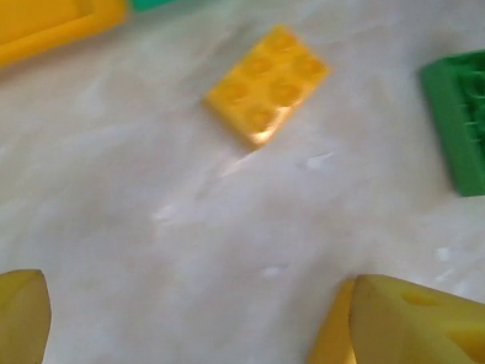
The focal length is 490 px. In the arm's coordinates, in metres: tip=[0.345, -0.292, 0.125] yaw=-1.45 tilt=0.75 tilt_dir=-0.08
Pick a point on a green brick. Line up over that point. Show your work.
Green brick: at (484, 120)
Spot straight below the gripper: (150, 276)
Offset right in the image ≈ 0.148 m
Offset up in the image ≈ 0.068 m
Image right, in the arm's axes = (cos(yaw), sin(yaw)) = (cos(-1.45), sin(-1.45)) = (0.121, -0.993)
Image up, in the arm's axes = (-sin(yaw), cos(yaw)) = (0.993, 0.121)
Move = offset right × image right + offset up × image up = 0.148 × (0.121, -0.993) + 0.068 × (0.993, 0.121) = (0.085, -0.139) m
New position = tip + move = (0.345, -0.292) + (0.085, -0.139) = (0.430, -0.431) m
Length of the move = √(0.085² + (-0.139)²) = 0.163 m
Lined up before moving (within 0.02 m)? 0.163 ≥ 0.02, so no
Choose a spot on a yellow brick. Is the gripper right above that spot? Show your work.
Yellow brick: at (266, 82)
Spot straight below the gripper: (150, 276)
Offset right in the image ≈ 0.045 m
Offset up in the image ≈ 0.078 m
Image right, in the arm's axes = (cos(yaw), sin(yaw)) = (cos(-1.45), sin(-1.45)) = (0.121, -0.993)
Image up, in the arm's axes = (-sin(yaw), cos(yaw)) = (0.993, 0.121)
Move = offset right × image right + offset up × image up = 0.045 × (0.121, -0.993) + 0.078 × (0.993, 0.121) = (0.083, -0.035) m
New position = tip + move = (0.345, -0.292) + (0.083, -0.035) = (0.428, -0.327) m
Length of the move = √(0.083² + (-0.035)²) = 0.090 m
Lined up (within 0.02 m)? 0.090 ≥ 0.02, so no
